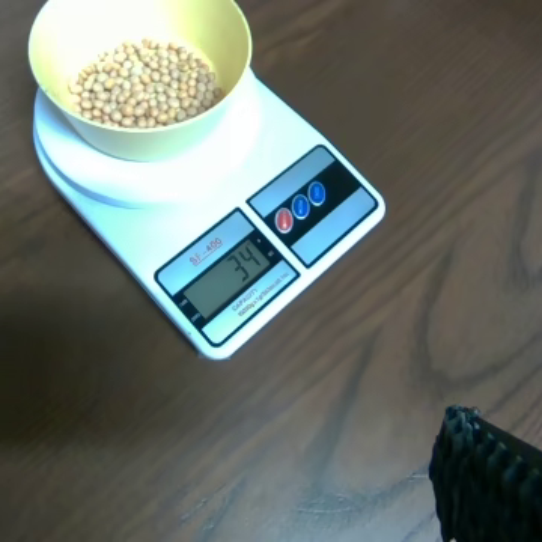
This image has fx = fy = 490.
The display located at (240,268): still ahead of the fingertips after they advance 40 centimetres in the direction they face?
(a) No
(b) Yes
a
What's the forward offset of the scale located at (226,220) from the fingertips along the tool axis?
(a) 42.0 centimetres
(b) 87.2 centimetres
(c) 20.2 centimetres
c
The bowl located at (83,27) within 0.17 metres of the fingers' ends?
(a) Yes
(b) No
b
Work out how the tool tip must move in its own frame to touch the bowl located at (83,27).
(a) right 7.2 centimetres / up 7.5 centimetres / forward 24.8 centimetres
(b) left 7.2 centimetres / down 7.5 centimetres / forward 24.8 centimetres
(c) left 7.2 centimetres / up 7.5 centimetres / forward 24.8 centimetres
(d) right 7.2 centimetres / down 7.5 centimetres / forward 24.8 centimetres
c
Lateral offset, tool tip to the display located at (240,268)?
Right 2.0 centimetres.
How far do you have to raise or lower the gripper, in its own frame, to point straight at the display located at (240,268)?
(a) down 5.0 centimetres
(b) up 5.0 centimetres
a
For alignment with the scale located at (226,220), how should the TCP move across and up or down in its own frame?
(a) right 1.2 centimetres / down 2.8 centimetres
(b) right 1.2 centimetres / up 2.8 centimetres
a
